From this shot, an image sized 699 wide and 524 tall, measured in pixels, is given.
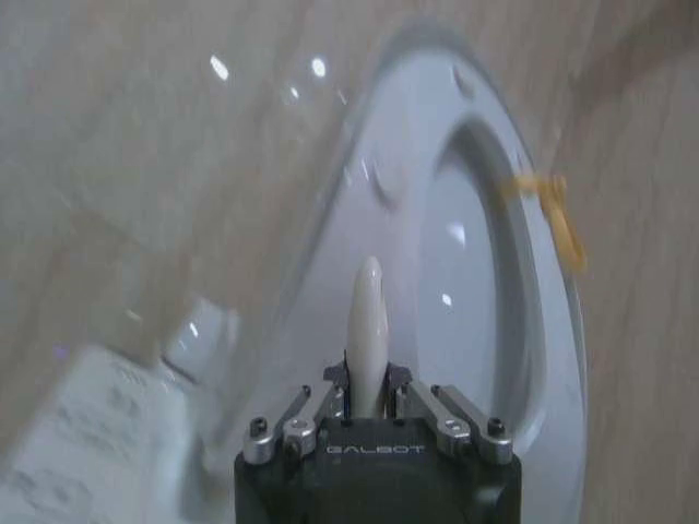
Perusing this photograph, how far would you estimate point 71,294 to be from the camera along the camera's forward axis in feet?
1.36

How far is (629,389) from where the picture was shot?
65.3 cm

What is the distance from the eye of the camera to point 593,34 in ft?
3.63

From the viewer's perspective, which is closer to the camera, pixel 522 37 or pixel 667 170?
pixel 667 170

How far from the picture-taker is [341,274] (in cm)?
26.2

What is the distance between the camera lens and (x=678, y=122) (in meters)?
0.79

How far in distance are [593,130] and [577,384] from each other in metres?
0.77

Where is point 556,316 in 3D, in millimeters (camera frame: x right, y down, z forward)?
(252, 43, 433)

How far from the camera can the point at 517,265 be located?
45.8 centimetres

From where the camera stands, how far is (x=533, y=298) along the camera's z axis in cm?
43.1

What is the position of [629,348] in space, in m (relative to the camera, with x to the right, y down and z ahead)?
(0.540, 0.116, 0.680)

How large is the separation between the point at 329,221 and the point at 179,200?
32.5 centimetres

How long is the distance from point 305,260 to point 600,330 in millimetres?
744

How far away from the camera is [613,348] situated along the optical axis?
0.70 meters

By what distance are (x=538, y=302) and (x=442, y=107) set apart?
8.23 inches

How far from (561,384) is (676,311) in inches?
17.38

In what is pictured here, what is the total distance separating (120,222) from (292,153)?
261 mm

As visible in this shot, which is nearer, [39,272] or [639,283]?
[39,272]

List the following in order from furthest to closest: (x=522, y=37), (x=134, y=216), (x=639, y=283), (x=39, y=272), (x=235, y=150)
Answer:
(x=522, y=37), (x=639, y=283), (x=235, y=150), (x=134, y=216), (x=39, y=272)

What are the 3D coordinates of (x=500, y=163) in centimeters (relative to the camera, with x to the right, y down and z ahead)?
(20.1, -10.7, 47.6)

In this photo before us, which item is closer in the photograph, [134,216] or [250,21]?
[134,216]

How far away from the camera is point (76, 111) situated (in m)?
0.43

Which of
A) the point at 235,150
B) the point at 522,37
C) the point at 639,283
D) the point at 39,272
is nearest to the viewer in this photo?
the point at 39,272
